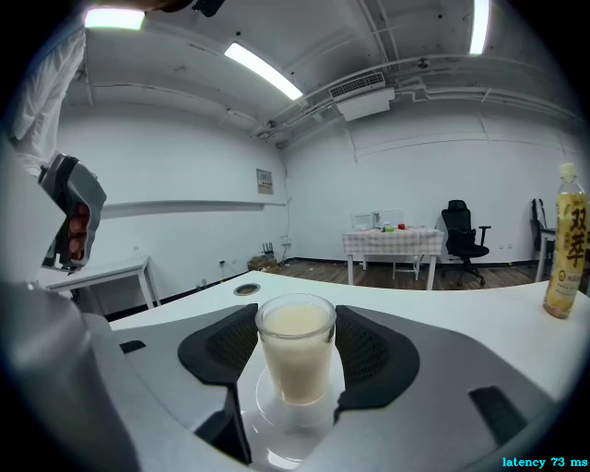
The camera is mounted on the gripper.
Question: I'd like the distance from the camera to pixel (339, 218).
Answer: Relative to the camera, pixel (339, 218) sits at a depth of 9.3 ft.

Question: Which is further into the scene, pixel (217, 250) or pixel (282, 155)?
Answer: Between pixel (217, 250) and pixel (282, 155), the greater distance from the camera belongs to pixel (282, 155).

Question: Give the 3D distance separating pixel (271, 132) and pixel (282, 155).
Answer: A straight line from pixel (271, 132) to pixel (282, 155) would be 2.6 ft long.

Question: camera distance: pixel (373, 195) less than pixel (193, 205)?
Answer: No.

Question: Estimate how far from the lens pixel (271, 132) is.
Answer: From where the picture was taken, pixel (271, 132) is about 8.6 ft away.

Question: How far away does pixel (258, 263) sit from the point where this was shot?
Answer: The estimated depth of pixel (258, 263) from the camera is 8.7 ft.

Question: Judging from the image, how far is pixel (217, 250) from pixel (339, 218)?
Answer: The distance from pixel (217, 250) to pixel (339, 218) is 8.1 ft.

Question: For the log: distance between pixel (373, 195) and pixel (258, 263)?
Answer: From pixel (373, 195) to pixel (258, 263) it is 8.4 ft.

